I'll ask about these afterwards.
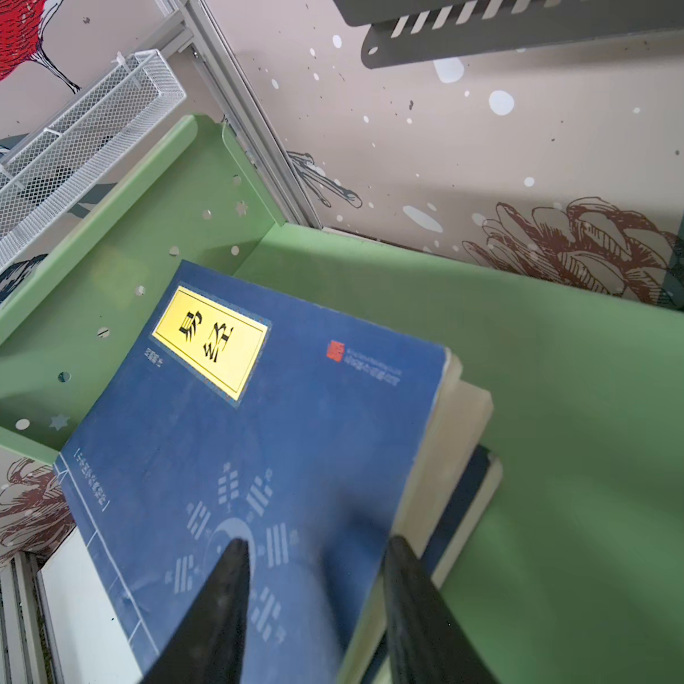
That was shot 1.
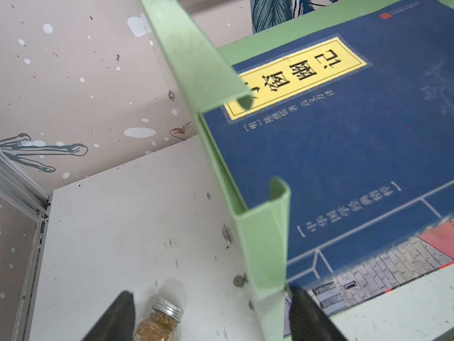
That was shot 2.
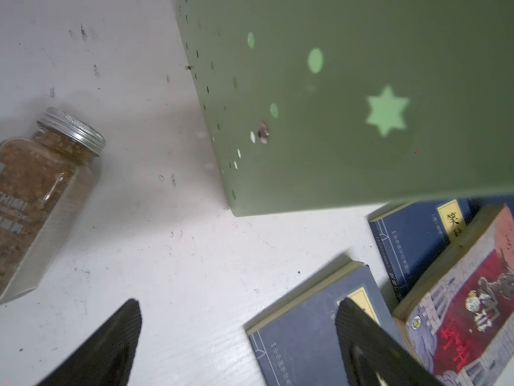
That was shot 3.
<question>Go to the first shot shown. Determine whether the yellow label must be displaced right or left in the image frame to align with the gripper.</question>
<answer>Right.</answer>
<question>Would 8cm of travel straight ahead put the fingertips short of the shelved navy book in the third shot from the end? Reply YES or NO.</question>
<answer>NO.</answer>
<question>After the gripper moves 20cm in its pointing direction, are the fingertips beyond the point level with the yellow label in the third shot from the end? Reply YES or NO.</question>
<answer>YES.</answer>
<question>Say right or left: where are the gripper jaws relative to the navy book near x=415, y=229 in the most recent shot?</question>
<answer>Left.</answer>
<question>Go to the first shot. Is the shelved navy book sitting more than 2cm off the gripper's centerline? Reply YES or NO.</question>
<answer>NO.</answer>
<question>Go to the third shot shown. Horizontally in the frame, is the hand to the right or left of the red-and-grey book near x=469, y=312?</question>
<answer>Left.</answer>
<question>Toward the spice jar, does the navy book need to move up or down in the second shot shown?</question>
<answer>Down.</answer>
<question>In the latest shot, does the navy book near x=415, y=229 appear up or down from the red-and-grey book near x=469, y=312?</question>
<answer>Up.</answer>
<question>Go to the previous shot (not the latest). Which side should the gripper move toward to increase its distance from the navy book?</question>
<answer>Left.</answer>
